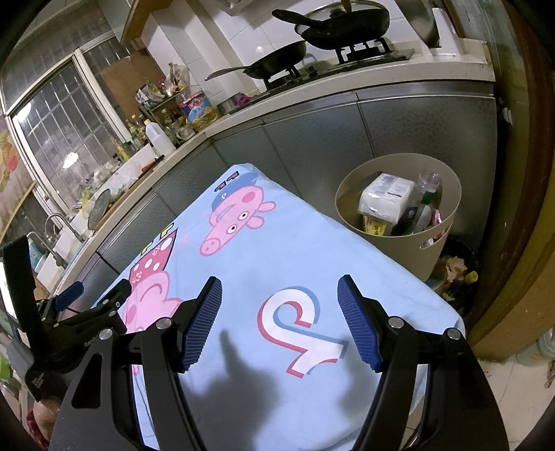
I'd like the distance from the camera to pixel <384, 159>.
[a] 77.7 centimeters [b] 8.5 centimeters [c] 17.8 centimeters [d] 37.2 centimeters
d
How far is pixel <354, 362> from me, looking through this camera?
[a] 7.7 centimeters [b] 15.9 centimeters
b
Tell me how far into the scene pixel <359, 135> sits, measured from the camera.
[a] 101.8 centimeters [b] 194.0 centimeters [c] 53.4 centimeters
c
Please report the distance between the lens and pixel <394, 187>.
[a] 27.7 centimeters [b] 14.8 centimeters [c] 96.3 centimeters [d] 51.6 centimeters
a
